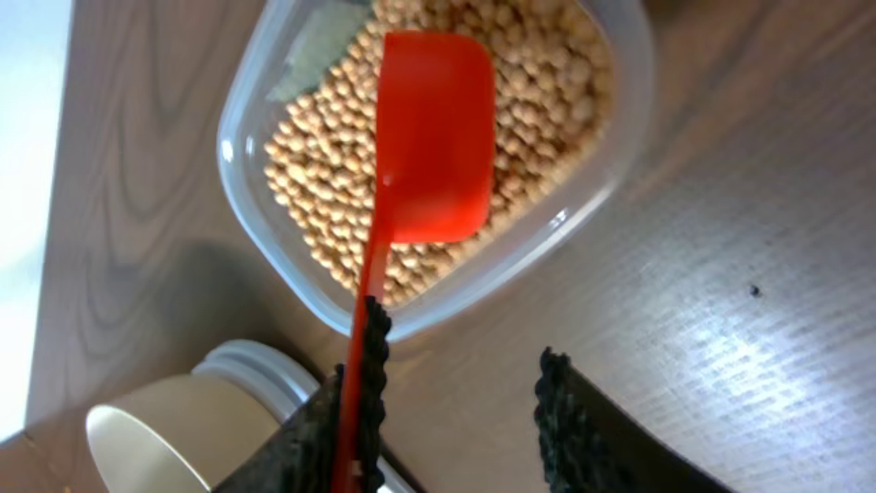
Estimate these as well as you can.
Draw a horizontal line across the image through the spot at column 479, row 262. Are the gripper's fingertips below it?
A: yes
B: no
A

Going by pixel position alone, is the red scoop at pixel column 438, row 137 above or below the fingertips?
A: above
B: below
A

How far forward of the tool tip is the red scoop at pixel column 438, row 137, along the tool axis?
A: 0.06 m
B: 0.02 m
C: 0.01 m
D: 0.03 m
A

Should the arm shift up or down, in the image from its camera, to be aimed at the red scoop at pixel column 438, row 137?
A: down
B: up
B

